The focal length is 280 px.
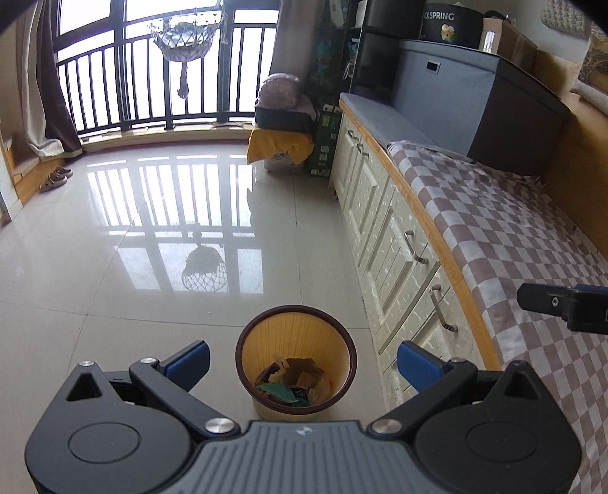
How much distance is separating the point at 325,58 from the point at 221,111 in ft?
2.904

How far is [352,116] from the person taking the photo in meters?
1.003

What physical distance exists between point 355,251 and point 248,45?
1.660 m

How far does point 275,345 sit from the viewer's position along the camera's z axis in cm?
72.7

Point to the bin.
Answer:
(295, 359)

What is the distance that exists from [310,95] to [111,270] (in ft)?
5.035

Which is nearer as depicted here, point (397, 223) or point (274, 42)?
point (397, 223)

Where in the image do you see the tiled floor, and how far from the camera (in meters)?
(152, 228), 1.178 meters

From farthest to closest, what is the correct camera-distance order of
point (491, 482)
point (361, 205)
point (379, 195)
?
point (361, 205)
point (379, 195)
point (491, 482)

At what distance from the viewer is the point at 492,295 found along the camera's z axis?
33.5cm

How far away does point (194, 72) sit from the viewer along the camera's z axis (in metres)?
1.545

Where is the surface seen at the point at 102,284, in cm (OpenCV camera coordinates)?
(-80.1, 2.8, 92.4)

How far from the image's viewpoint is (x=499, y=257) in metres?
0.392

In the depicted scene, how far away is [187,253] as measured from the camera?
1.098 m

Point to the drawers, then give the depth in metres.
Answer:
[395, 258], 0.717 metres

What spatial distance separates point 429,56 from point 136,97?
6.728 feet

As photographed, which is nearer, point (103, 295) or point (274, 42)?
point (103, 295)

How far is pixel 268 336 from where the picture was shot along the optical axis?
679 millimetres

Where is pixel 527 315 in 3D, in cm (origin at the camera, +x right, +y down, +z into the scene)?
(32.2, 5.5, 31.2)

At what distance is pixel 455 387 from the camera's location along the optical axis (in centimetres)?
7.5
